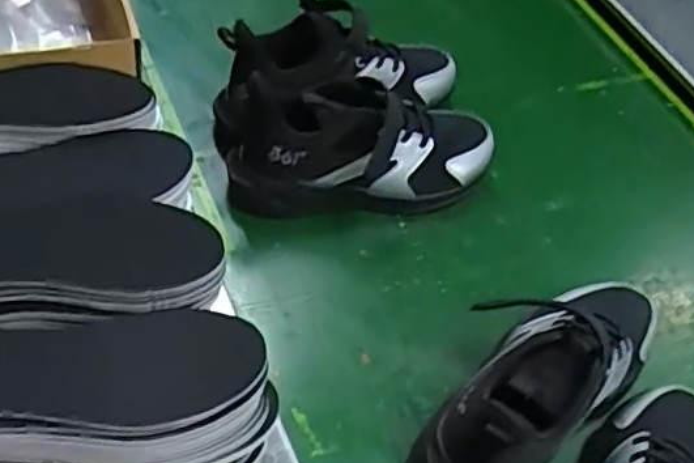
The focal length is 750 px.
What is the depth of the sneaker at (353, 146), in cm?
64.7
